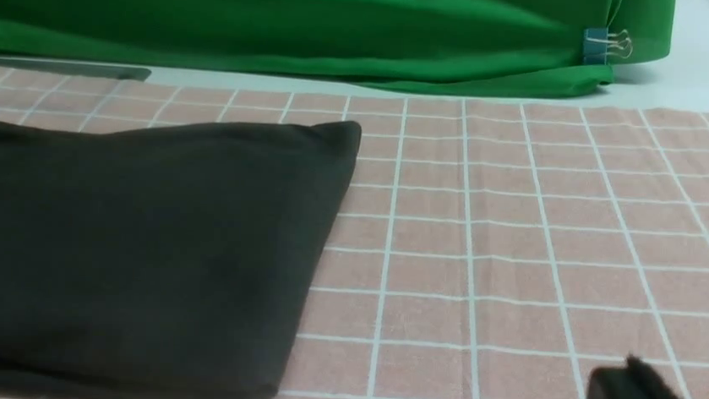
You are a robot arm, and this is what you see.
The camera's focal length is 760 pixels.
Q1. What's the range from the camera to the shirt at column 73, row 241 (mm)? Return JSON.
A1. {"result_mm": 411}

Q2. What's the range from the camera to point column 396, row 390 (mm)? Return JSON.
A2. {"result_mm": 353}

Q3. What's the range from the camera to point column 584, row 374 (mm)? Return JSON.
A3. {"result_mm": 363}

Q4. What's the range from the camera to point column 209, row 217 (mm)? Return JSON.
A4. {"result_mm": 430}

